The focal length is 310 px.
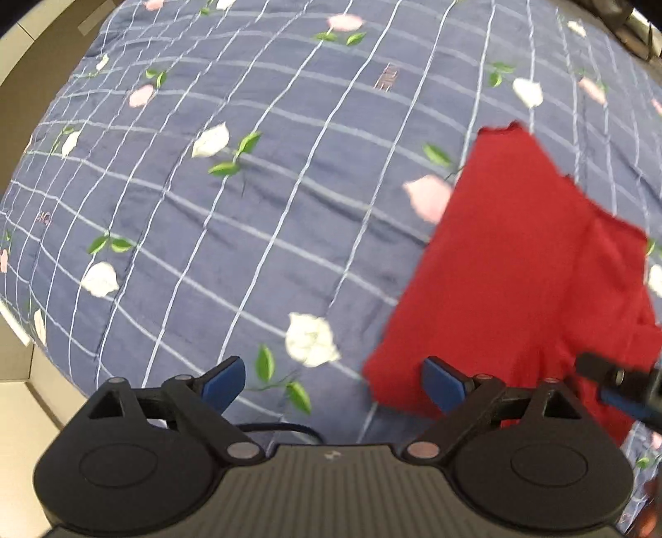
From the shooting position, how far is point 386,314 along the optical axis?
0.804 feet

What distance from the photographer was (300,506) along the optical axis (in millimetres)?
44

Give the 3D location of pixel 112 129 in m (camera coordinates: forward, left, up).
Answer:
(0.312, 0.317, 0.226)

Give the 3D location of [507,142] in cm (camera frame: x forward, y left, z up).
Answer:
(23.5, -16.6, 13.7)

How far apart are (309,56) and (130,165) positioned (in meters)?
0.256

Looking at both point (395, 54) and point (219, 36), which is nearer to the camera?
point (395, 54)

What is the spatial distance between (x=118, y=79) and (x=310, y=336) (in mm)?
539

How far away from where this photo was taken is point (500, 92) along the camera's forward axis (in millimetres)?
271

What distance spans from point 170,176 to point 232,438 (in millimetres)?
307

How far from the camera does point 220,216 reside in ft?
0.881

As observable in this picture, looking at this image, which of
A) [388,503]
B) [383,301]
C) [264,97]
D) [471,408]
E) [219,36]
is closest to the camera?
[388,503]

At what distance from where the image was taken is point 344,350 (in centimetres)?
24.1

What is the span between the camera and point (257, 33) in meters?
0.316

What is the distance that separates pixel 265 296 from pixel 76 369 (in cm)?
26.7

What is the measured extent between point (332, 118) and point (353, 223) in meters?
0.118

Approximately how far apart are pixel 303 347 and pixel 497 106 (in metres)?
0.332

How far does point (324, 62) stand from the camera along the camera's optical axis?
295 mm

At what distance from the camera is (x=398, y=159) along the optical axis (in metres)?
0.264

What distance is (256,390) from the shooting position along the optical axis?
242 mm

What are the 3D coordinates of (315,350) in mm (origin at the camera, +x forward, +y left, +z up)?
(243, 14, -51)

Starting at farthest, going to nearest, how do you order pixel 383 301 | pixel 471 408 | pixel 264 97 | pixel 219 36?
pixel 219 36
pixel 264 97
pixel 383 301
pixel 471 408

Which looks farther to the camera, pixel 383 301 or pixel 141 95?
pixel 141 95

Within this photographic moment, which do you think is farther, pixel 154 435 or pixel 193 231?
pixel 193 231
